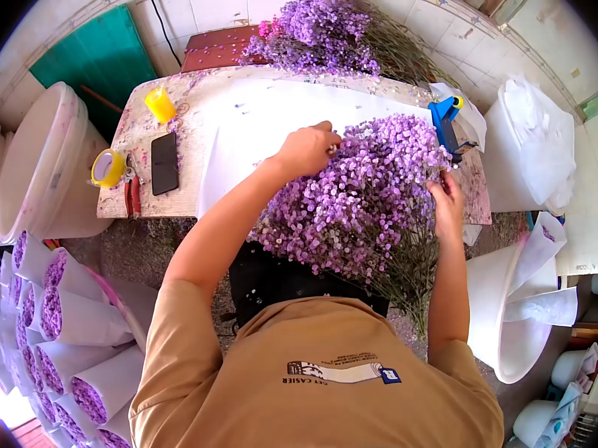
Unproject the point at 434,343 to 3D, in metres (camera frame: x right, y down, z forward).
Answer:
(0.265, 0.231, 0.348)

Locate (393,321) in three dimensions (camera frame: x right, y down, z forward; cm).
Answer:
(51.6, 52.6, 109.5)

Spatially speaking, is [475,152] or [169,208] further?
[475,152]

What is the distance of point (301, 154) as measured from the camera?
345mm

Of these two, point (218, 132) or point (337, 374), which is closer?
point (337, 374)

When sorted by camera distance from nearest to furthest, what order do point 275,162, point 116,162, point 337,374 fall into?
point 337,374
point 275,162
point 116,162

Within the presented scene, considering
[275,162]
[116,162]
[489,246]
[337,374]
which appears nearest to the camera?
[337,374]

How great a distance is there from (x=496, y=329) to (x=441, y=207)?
675mm

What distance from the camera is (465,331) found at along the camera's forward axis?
1.093 ft

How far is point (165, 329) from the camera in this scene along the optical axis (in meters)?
0.203

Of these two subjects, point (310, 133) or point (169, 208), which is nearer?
point (310, 133)

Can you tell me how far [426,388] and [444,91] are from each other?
0.880 m

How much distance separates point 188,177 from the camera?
0.501 m

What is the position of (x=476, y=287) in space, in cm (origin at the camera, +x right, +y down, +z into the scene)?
(85.8, 30.1, 83.8)

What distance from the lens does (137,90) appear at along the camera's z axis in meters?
0.549

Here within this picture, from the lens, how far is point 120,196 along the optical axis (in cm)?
48.2

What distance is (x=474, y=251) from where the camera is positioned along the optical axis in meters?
1.258

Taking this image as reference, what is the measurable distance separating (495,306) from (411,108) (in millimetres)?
796

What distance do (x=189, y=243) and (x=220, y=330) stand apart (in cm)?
93.9

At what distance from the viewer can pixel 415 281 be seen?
55.3cm

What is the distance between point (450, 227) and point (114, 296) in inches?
32.45

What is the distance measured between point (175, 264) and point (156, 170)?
167.3cm

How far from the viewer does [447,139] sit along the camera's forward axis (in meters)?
0.557
